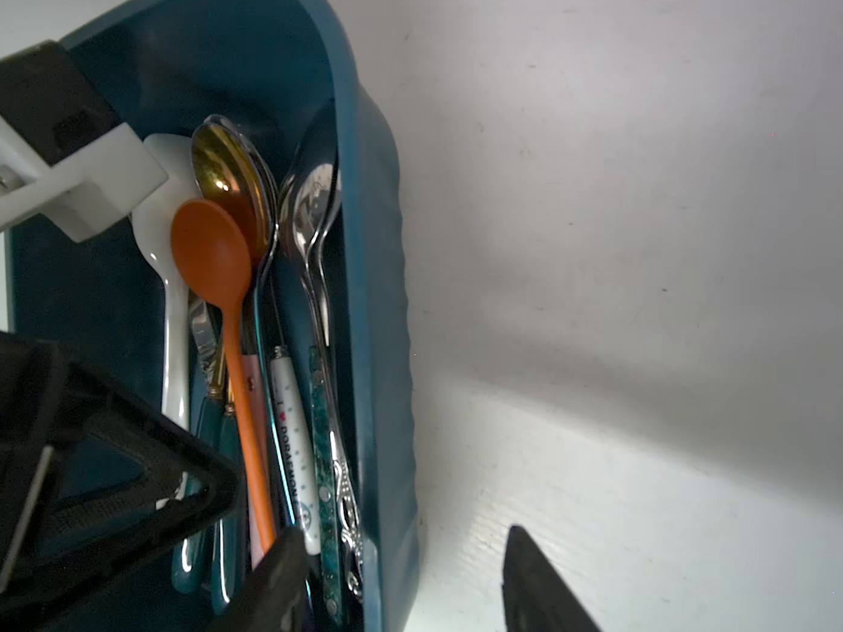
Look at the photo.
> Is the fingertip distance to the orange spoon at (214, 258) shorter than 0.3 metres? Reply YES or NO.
YES.
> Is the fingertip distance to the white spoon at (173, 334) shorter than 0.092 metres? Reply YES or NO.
NO.
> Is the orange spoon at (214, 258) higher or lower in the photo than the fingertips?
Higher.
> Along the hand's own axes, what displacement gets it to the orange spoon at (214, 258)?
Left 0.080 metres, up 0.029 metres and forward 0.111 metres.
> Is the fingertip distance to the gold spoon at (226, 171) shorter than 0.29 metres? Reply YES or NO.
YES.
